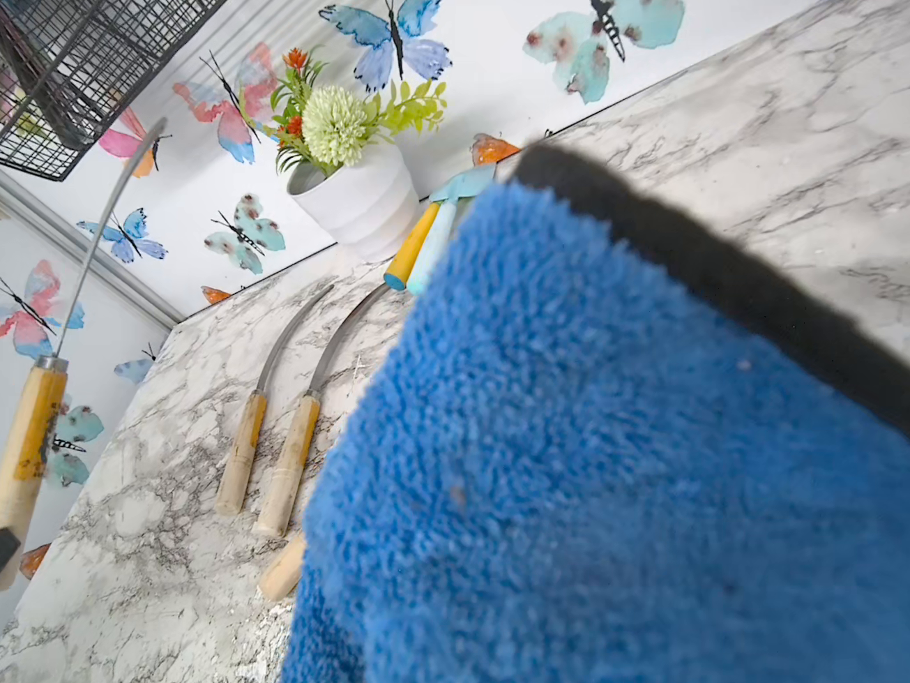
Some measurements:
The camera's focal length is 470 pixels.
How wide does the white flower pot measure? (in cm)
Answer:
11.3
